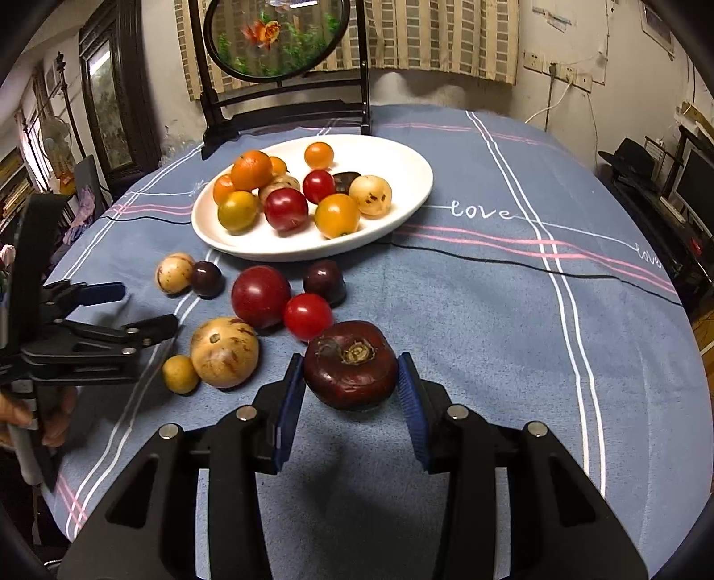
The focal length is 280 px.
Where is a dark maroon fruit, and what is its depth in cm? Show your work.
Pixel: (323, 279)
Endpoints: (307, 270), (346, 290)
Span in the image = √((346 - 307)² + (290 - 270)²) = 44 px
True span ≈ 2.9 cm
Distance from the camera = focal length × true span / span in the image = 280 × 2.9 / 44 = 18.5 cm
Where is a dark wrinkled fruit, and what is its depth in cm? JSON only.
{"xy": [350, 363], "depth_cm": 11.0}
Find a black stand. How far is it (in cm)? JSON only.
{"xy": [222, 130], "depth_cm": 48.9}
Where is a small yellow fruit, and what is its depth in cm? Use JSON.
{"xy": [179, 373], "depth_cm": 13.9}
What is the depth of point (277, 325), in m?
0.18
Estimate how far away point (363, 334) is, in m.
0.12
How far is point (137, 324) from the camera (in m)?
0.14
